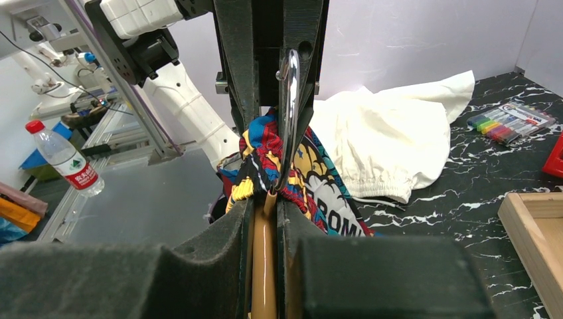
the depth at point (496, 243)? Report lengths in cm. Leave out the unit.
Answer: 45.5
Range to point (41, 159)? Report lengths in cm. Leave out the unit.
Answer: 221.9
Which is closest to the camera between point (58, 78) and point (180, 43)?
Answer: point (180, 43)
